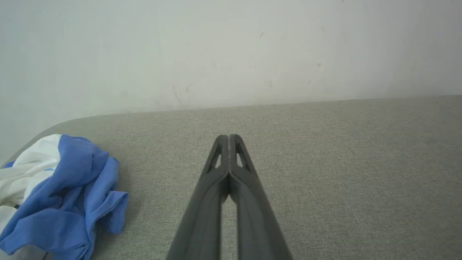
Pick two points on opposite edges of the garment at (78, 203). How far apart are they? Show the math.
True size ≈ 12.2 cm
Edge pixels: (49, 250), (108, 156)
Apparent size = √((108 - 49)² + (250 - 156)²) = 111 px
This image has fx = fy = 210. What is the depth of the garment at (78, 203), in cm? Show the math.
Depth = focal length · true size / apparent size = 210 · 12.2 / 111 = 23.1 cm
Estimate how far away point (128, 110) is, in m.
0.602
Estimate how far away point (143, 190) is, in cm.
25.9
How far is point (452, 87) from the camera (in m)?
0.582
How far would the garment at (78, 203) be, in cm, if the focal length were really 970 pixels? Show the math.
Depth = focal length · true size / apparent size = 970 · 12.2 / 111 = 106.6 cm
